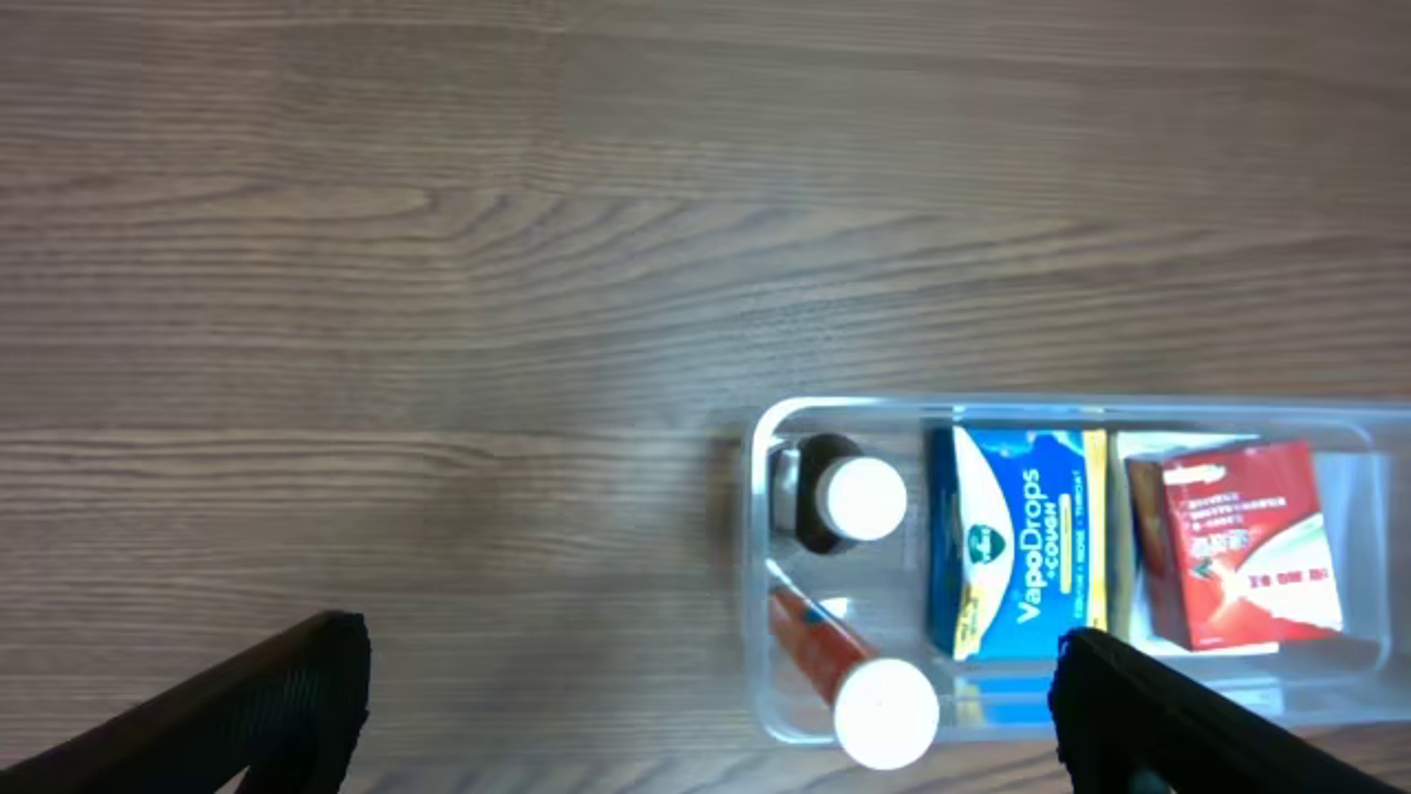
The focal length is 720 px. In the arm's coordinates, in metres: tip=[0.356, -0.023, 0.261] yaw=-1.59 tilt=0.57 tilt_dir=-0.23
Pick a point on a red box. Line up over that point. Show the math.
Red box: pixel (1237, 552)
Spot straight below the gripper: (636, 516)
Error right in the image ≈ 0.266 m
Error up in the image ≈ -0.012 m
Image right, in the arm's axes = (cos(yaw), sin(yaw)) = (cos(-1.59), sin(-1.59)) = (-0.019, -1.000)
Image up, in the arm's axes = (-sin(yaw), cos(yaw)) = (1.000, -0.019)
Move = error right × image right + error up × image up = 0.266 × (-0.019, -1.000) + (-0.012) × (1.000, -0.019) = (-0.017, -0.266) m
Target = tip + move = (0.356, -0.023) + (-0.017, -0.266) = (0.339, -0.289) m
Distance to move = √((-0.017)² + (-0.266)²) = 0.267 m
Lined up already (within 0.02 m)? 0.267 ≥ 0.02, so no
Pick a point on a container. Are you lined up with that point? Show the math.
Container: pixel (1326, 682)
Spot straight below the gripper: (636, 516)
Error right in the image ≈ 0.314 m
Error up in the image ≈ -0.072 m
Image right, in the arm's axes = (cos(yaw), sin(yaw)) = (cos(-1.59), sin(-1.59)) = (-0.019, -1.000)
Image up, in the arm's axes = (-sin(yaw), cos(yaw)) = (1.000, -0.019)
Move = error right × image right + error up × image up = 0.314 × (-0.019, -1.000) + (-0.072) × (1.000, -0.019) = (-0.078, -0.313) m
Target = tip + move = (0.356, -0.023) + (-0.078, -0.313) = (0.278, -0.336) m
Distance to move = √((-0.078)² + (-0.313)²) = 0.323 m
Lined up (within 0.02 m)? 0.323 ≥ 0.02, so no
